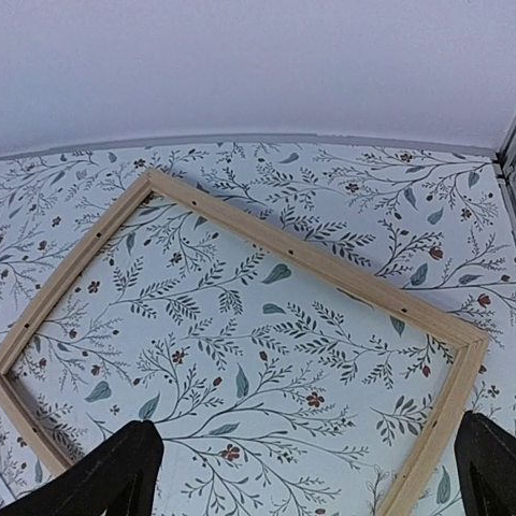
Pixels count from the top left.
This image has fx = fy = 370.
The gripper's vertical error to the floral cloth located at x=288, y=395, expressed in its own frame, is 6 inches down.
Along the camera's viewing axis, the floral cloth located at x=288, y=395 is 12 inches out.
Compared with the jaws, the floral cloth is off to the left.
